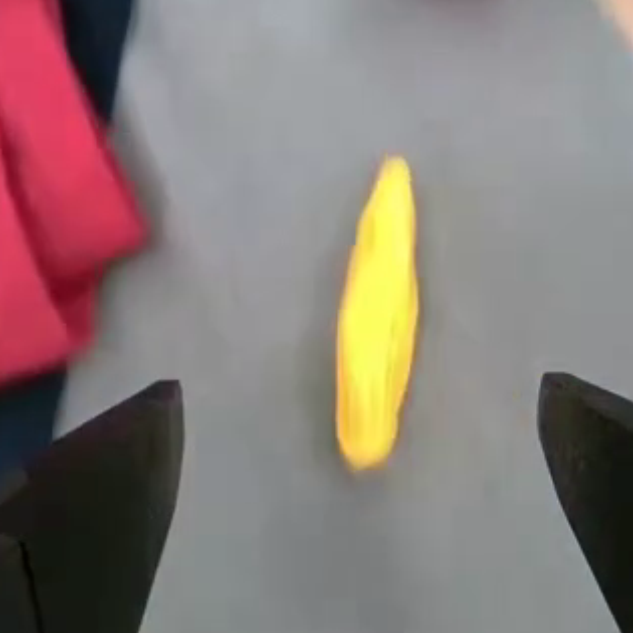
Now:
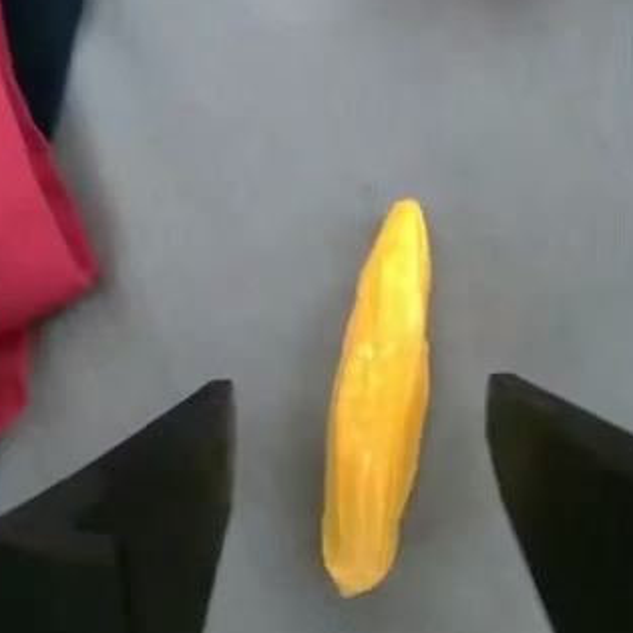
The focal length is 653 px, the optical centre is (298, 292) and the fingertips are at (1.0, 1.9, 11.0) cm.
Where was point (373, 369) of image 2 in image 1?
[371, 296]
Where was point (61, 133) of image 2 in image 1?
[114, 124]
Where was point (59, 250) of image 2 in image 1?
[121, 212]
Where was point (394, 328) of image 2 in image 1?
[388, 262]
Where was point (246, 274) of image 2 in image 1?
[267, 224]
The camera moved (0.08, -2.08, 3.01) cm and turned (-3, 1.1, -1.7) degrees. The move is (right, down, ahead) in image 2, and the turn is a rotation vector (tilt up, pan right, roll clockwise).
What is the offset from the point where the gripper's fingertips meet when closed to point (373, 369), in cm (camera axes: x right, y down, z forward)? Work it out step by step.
Match in image 1: (371, 296)
Lens distortion: small
Without the rotation = (371, 296) rotated by (3, -1.1, 1.7) degrees = (359, 264)
Disparity in y = 264 - 369 = -105 px
Pixels from centre = 264 - 292 = -28 px
Depth = (focal length · move down - pixels from centre · move ahead) / disparity = (653 · (-2.08) - (-28) · 3.01) / (-105) = (-1358.24 - (-84.28)) / (-105) = -1273.96 / (-105) = 12.1 cm
Right of the camera = (x - centre x) · depth / focal length = (373 - 298) · 12.1 / 653 = 1.4 cm
Down from the camera = (y - centre y) · depth / focal length = (369 - 292) · 12.1 / 653 = 1.4 cm
From the fingertips = (right, down, depth) - fingertips = (1.4, 1.4, 12.1) - (1.0, 1.9, 11.0) = (0.4, -0.5, 1.1) cm
Between the fingers? maybe
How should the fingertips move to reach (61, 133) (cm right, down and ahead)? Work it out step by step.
Match in image 1: (114, 124)
Lens distortion: small
Without the rotation = (114, 124) rotated by (3, -1.1, 1.7) degrees = (103, 80)
Disparity in y = 80 - 133 = -53 px
Pixels from centre = 80 - 292 = -212 px
Depth = (focal length · move down - pixels from centre · move ahead) / disparity = (653 · (-2.08) - (-212) · 3.01) / (-53) = (-1358.24 - (-638.12)) / (-53) = -720.12 / (-53) = 13.6 cm
Right of the camera = (x - centre x) · depth / focal length = (61 - 298) · 13.6 / 653 = -4.9 cm
Down from the camera = (y - centre y) · depth / focal length = (133 - 292) · 13.6 / 653 = -3.3 cm
From the fingertips = (right, down, depth) - fingertips = (-4.9, -3.3, 13.6) - (1.0, 1.9, 11.0) = (-5.9, -5.2, 2.6) cm
Between the fingers? no
